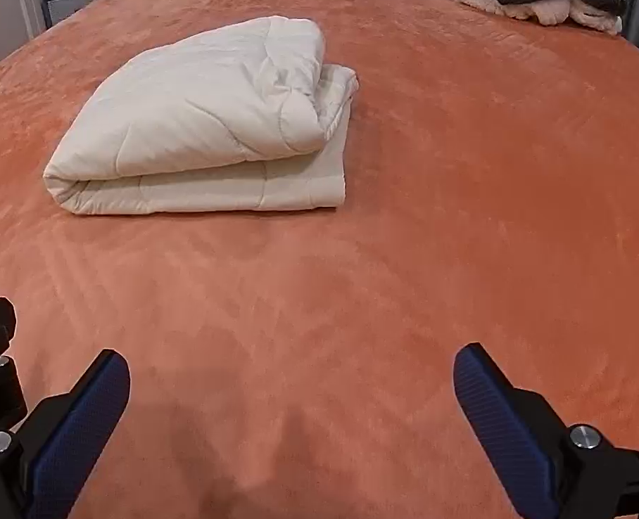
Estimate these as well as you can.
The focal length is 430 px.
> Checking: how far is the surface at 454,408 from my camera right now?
Around 244mm.
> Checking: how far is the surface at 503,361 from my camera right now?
Around 265mm.
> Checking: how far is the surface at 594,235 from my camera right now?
Around 353mm.
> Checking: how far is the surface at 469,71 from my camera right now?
Around 619mm.
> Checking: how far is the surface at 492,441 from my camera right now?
Around 99mm.
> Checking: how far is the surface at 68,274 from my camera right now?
Around 308mm.
